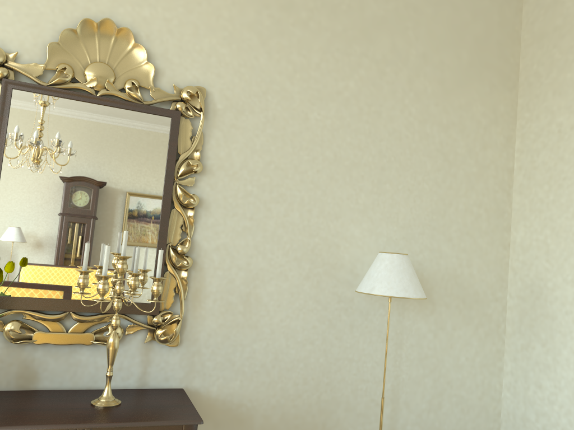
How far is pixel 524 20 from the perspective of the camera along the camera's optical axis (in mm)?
3526

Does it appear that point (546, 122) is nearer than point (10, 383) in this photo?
No

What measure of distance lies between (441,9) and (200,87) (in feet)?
5.75

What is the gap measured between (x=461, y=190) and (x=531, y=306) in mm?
869

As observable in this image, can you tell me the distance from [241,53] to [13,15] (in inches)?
44.2

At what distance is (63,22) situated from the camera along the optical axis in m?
2.43

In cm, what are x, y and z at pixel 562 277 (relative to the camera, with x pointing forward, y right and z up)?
(301, 167, -38)

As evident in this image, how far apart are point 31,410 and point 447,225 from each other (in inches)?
99.0

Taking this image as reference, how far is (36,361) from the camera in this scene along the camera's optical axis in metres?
2.33

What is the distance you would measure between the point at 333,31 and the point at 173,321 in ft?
6.26

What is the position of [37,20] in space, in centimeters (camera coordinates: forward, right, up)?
(239, -120, 93)

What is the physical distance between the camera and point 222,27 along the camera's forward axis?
273 centimetres

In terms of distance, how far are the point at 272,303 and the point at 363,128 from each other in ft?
3.90

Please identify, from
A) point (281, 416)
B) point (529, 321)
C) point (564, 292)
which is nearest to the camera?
point (281, 416)

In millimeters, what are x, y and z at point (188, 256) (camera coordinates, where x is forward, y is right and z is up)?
(2564, -510, -213)

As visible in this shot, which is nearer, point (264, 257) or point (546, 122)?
point (264, 257)

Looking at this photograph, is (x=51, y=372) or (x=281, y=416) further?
(x=281, y=416)

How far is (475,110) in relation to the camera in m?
3.36

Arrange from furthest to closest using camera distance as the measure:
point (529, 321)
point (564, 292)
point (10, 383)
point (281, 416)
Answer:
1. point (529, 321)
2. point (564, 292)
3. point (281, 416)
4. point (10, 383)

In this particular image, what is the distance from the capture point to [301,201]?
2.86 m

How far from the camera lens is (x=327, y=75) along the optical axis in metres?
2.95

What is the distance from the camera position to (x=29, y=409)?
202 centimetres

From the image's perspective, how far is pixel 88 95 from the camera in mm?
2408
